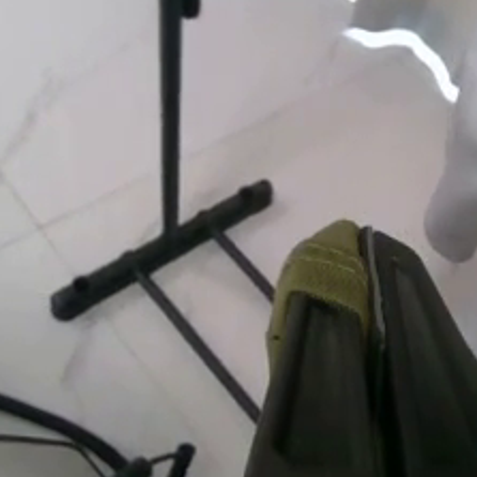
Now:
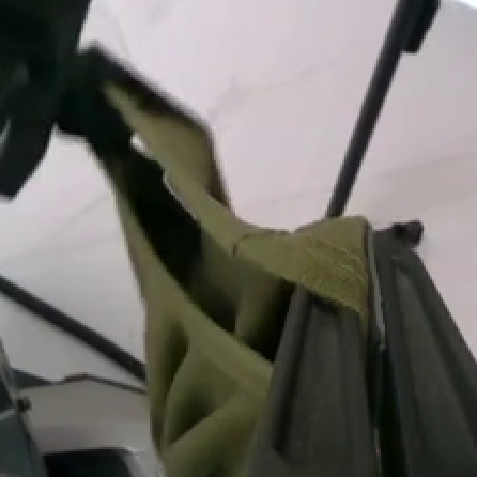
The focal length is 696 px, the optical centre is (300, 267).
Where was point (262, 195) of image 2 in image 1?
[100, 190]
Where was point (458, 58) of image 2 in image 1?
[277, 2]
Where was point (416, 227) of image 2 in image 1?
[263, 188]
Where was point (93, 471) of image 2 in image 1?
out of view
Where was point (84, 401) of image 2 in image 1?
out of view
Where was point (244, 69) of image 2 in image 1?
[55, 60]
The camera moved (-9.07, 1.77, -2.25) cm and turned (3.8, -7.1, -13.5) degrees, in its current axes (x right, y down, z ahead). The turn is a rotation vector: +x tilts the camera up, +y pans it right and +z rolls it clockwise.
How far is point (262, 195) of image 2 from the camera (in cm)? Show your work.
Same point in image 1: (100, 190)
Lens distortion: small
Without the rotation = (100, 190) rotated by (-3.8, 7.1, 13.5) degrees = (208, 204)
Shift in x = 208 - 262 = -54 px
Pixels from centre = 208 - 300 = -92 px
Depth = (focal length · move right - pixels from centre · move ahead) / shift = (696 · (-9.07) - (-92) · (-2.25)) / (-54) = (-6312.72 - 207) / (-54) = -6519.72 / (-54) = 120.7 cm
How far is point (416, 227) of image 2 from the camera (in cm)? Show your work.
Same point in image 1: (263, 188)
Lens distortion: small
Without the rotation = (263, 188) rotated by (-3.8, 7.1, 13.5) degrees = (363, 238)
Shift in x = 363 - 416 = -53 px
Pixels from centre = 363 - 300 = 63 px
Depth = (focal length · move right - pixels from centre · move ahead) / shift = (696 · (-9.07) - 63 · (-2.25)) / (-53) = (-6312.72 - (-141.75)) / (-53) = -6170.97 / (-53) = 116.4 cm
